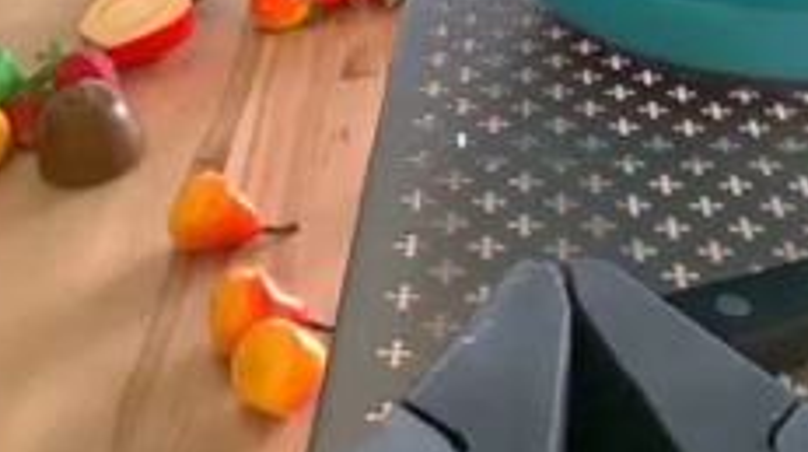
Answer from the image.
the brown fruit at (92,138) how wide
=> Around 1.6 inches.
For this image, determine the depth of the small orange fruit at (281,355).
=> Around 14.8 inches.
